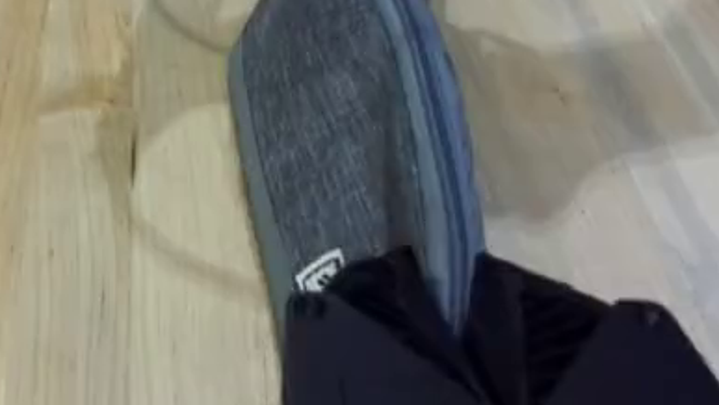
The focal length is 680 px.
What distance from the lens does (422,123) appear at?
0.203 m

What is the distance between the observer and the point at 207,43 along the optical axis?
0.347 m

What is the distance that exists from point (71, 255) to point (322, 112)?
125 millimetres

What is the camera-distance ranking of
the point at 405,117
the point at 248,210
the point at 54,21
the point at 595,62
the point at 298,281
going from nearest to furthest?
the point at 405,117
the point at 298,281
the point at 248,210
the point at 54,21
the point at 595,62

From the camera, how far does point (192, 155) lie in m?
0.306

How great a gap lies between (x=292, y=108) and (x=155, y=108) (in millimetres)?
107

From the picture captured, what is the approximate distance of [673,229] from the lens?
1.030 feet

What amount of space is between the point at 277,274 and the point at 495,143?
138mm

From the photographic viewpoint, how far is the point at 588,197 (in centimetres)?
31.9

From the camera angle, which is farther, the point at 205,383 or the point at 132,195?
the point at 132,195

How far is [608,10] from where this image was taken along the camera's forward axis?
0.393 metres

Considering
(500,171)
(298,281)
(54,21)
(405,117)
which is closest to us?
(405,117)

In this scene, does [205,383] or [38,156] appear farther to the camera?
[38,156]

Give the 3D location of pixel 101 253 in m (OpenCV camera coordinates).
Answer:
(-0.108, 0.021, 0.272)

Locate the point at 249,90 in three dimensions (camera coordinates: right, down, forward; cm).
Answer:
(-4.5, -4.6, 27.4)

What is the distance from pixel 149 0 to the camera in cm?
36.1

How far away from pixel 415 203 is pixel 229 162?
0.130 meters

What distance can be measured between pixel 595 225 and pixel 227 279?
0.161 meters

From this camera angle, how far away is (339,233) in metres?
0.220

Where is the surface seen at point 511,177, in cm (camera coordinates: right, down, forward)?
(6.8, -1.1, 32.0)

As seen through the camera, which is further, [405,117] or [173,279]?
[173,279]

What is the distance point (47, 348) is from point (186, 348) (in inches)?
2.11

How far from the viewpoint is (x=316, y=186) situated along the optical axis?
22.9cm
